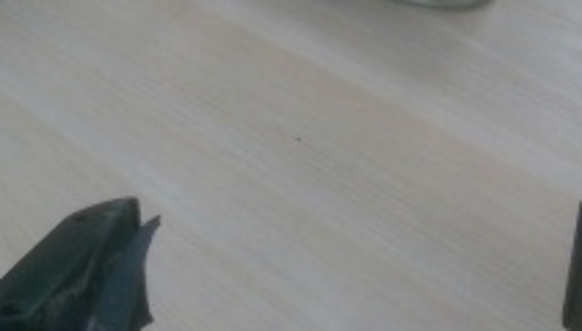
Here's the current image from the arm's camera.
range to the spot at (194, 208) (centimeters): 18
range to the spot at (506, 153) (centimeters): 19
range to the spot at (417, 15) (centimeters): 23
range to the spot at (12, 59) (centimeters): 23
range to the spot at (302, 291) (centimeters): 16
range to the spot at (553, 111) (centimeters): 20
